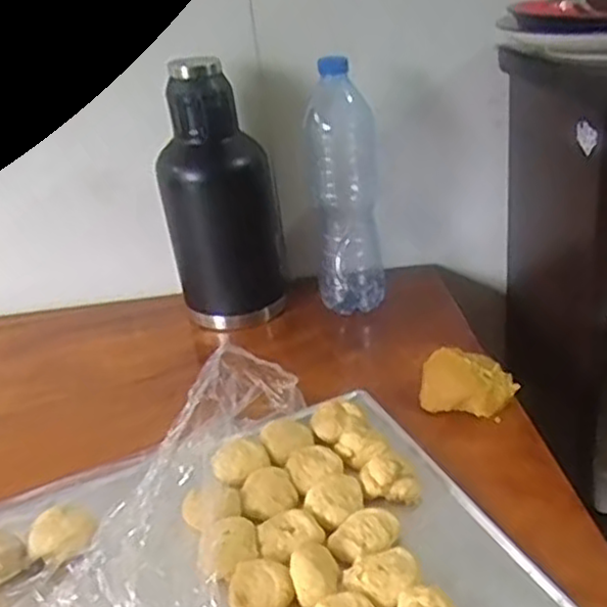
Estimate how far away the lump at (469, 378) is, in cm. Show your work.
Endpoints: (420, 386), (520, 386)
True span ≈ 9.4 cm
Apparent span = 520 - 420 = 100 px
Focal length ≈ 740 px
Distance from the camera = focal length * true span / apparent span = 740 * 9.4 / 100 = 69.6 cm
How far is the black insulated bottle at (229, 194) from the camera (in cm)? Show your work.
Endpoints: (185, 57), (246, 326)
True span ≈ 31.9 cm
Apparent span = sqrt((246 - 185)^2 + (326 - 57)^2) = 276 px
Distance from the camera = focal length * true span / apparent span = 740 * 31.9 / 276 = 85.5 cm
